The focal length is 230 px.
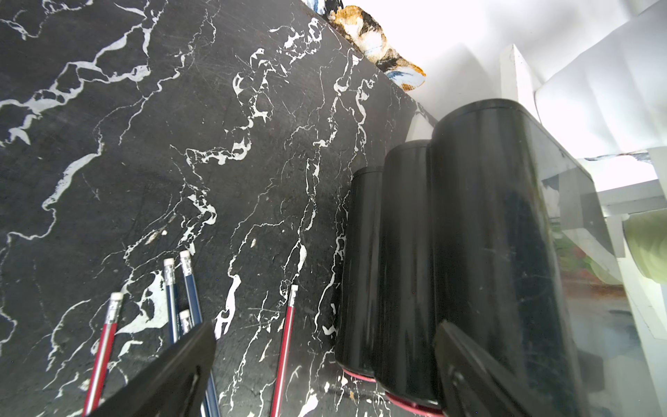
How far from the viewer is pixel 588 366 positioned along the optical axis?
121 mm

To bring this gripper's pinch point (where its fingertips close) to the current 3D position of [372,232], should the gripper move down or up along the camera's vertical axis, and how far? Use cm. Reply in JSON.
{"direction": "up", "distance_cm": 2.4}

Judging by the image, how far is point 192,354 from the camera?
0.263 feet

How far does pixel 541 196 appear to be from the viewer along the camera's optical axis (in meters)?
0.143

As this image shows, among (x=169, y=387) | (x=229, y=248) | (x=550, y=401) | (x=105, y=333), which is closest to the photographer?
(x=169, y=387)

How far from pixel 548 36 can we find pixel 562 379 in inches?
17.55

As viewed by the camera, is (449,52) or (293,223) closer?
(293,223)

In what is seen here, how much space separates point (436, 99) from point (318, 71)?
27.3cm

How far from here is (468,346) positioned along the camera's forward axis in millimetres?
82

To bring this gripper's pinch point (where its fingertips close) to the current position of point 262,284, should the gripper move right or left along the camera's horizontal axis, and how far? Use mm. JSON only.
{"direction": "left", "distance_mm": 62}

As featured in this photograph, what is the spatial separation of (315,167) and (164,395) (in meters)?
0.245

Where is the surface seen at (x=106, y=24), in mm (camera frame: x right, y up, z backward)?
(-199, 152, -210)

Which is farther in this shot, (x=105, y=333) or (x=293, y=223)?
(x=293, y=223)

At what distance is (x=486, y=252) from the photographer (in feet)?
0.452

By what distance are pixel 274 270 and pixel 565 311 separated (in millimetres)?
209

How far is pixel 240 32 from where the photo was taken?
0.282 meters

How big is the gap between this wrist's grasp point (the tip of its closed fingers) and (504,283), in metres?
0.104

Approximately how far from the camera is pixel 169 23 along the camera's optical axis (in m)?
0.240

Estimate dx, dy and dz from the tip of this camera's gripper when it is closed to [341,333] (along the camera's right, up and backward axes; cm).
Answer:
(1.5, -6.5, -12.8)

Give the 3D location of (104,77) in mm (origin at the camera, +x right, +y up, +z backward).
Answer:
(-190, 102, -200)

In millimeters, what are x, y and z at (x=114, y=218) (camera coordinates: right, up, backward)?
(-164, -11, -181)

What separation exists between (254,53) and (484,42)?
1.179ft

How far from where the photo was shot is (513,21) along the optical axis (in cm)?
34.0

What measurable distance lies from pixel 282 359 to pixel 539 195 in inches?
9.15

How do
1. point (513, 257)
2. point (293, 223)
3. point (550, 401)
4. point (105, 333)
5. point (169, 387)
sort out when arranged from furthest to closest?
point (293, 223) > point (105, 333) > point (513, 257) > point (550, 401) > point (169, 387)

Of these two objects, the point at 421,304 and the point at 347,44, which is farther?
the point at 347,44

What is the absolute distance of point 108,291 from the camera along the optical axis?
6.64 inches
